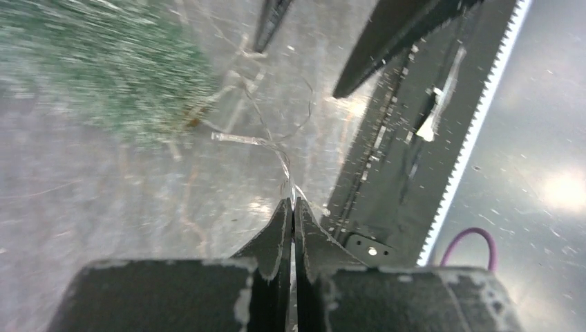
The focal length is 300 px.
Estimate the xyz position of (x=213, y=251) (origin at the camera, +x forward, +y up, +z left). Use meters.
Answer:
(0.401, -0.112, 0.113)

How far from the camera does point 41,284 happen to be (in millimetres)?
390

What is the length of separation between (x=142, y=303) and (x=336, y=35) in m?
0.422

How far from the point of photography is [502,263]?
1.382ft

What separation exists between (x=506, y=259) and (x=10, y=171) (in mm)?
682

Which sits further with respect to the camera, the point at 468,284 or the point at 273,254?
the point at 273,254

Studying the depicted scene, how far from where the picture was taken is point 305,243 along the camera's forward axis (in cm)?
8.9

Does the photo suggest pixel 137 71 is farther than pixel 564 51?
No

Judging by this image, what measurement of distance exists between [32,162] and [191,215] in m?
0.217

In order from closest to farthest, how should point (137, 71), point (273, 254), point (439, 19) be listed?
point (273, 254), point (439, 19), point (137, 71)

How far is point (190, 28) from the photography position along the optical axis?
1.281 feet

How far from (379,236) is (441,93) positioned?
213mm

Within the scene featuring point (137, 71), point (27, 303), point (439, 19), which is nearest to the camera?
point (439, 19)

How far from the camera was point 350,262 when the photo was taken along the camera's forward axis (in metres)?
0.076

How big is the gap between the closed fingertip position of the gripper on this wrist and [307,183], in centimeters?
25.6

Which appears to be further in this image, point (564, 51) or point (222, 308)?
point (564, 51)

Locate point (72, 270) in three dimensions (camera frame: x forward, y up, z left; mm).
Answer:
(392, -137, 299)

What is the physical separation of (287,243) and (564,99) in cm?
51.3

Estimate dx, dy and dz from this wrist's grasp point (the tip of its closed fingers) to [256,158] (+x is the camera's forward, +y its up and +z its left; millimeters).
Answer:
(251, 30, 54)

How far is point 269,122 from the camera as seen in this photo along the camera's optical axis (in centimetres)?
39.9

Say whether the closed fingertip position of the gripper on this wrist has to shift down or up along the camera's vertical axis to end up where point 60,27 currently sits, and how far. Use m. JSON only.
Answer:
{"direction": "up", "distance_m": 0.096}

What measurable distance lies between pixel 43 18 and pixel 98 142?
0.273 metres

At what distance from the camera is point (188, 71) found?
291mm

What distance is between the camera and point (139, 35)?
8.34 inches

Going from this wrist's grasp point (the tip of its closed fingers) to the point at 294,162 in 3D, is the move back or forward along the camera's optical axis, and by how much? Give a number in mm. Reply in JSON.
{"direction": "forward", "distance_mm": 253}

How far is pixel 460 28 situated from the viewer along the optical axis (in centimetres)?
40.6

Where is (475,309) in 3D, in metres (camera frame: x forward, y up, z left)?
(0.030, -0.014, -0.018)
